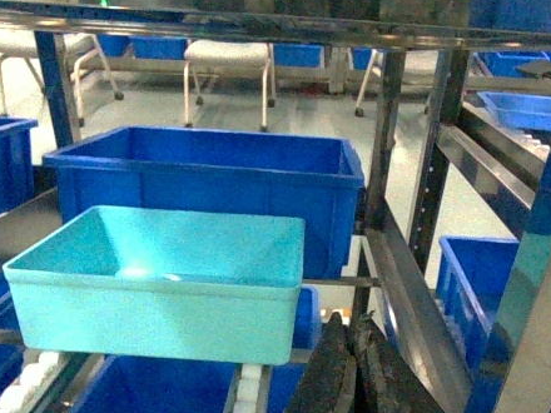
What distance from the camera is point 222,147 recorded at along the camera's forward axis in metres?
1.11

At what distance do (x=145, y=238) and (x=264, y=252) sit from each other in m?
0.18

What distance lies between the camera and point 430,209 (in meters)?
1.09

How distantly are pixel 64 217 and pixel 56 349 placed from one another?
28.6cm

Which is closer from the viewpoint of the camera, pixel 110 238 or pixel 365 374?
pixel 365 374

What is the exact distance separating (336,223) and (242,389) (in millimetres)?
328

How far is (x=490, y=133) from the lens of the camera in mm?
858

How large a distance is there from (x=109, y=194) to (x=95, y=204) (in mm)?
30

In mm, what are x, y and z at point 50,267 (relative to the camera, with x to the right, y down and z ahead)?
(-278, 76, 639)

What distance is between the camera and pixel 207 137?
111.3 cm

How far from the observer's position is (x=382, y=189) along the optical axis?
2.800ft

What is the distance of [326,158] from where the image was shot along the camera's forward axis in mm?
1112

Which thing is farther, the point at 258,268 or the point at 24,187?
the point at 24,187

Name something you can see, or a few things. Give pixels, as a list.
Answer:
- bin [163, 278]

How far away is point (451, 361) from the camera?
534 millimetres

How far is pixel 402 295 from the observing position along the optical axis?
0.69m

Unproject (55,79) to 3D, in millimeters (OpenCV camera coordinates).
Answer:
(-436, -253, 1027)

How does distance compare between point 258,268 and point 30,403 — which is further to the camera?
point 258,268
